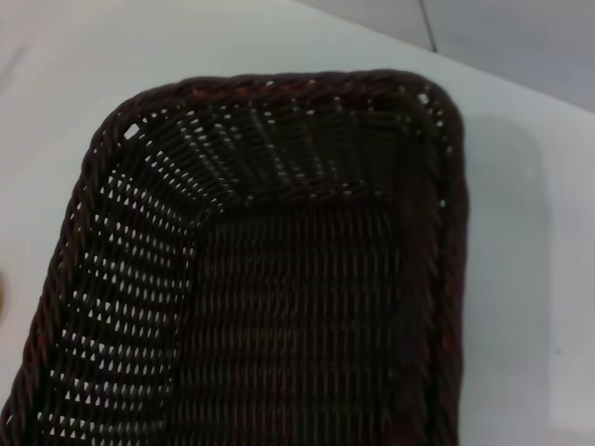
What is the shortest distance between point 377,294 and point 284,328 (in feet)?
0.196

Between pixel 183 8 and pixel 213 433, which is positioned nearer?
pixel 213 433

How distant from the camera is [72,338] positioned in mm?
310

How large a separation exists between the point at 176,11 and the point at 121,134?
21.7 cm

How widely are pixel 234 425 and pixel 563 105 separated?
0.272 m

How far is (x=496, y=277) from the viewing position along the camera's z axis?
1.082ft

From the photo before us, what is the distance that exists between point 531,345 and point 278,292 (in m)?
0.147

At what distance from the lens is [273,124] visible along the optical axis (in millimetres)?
316

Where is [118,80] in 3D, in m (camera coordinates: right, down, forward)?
(-0.150, -0.120, 0.494)

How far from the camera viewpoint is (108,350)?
32.8 cm

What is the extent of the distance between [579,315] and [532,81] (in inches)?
5.64

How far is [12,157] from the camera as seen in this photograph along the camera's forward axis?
0.503 meters

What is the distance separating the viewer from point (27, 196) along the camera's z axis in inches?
18.79

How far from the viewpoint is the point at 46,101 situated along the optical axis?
51.5cm

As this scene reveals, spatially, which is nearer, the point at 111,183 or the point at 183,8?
the point at 111,183

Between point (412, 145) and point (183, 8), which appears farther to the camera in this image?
point (183, 8)

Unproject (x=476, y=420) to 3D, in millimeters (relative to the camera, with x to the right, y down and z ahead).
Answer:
(94, 104, 308)

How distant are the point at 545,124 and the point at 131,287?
26.5 cm

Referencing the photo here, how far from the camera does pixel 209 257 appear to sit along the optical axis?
1.274 feet

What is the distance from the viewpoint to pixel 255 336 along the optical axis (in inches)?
14.03

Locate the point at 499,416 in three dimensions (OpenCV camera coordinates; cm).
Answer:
(10.4, 10.0, 30.4)
